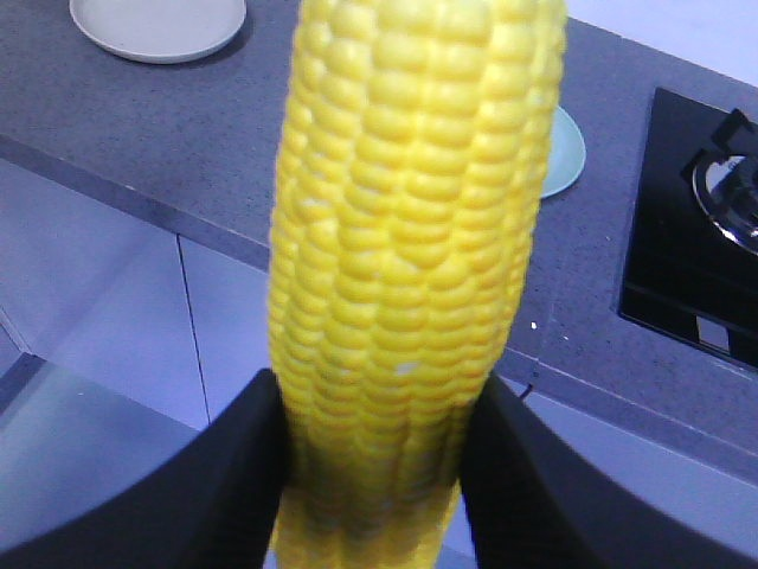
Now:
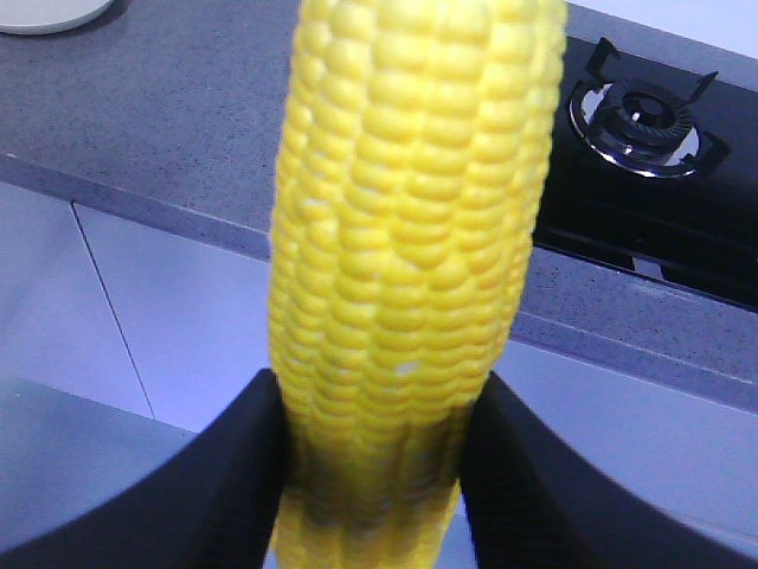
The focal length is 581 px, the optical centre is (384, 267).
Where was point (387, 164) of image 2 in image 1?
moved
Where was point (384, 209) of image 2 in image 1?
moved
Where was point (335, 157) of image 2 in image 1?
moved
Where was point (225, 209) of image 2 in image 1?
hidden
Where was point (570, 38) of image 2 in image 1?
[689, 102]
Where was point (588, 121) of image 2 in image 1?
[712, 195]
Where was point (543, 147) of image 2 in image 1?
on the gripper
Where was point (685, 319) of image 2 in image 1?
out of view
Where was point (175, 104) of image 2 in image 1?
hidden
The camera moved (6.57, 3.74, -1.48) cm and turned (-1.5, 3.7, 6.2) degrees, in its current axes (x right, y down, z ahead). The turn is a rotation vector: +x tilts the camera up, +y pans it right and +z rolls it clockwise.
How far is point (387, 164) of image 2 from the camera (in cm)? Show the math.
In image 1: it moved, so can't triangulate
Depth by eye ≈ 8.0 cm
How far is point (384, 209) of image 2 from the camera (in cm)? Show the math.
In image 1: it moved, so can't triangulate
Depth by eye ≈ 8.2 cm
